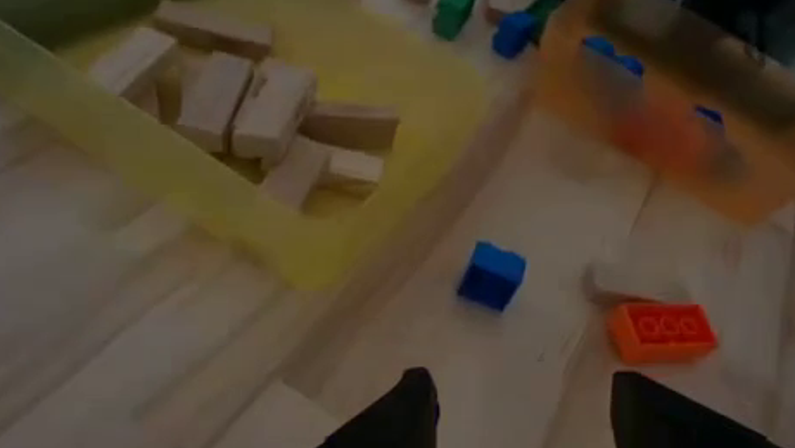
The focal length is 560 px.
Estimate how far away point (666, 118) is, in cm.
45.5
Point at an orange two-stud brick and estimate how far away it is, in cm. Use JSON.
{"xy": [661, 332], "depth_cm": 35.2}
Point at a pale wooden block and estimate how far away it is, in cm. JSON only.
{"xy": [204, 30], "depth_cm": 38.6}
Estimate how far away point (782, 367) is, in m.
0.400
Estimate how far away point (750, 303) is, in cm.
43.0
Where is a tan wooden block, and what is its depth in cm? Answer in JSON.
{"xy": [123, 71], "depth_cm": 32.0}
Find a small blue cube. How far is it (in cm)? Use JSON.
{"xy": [496, 268], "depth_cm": 32.3}
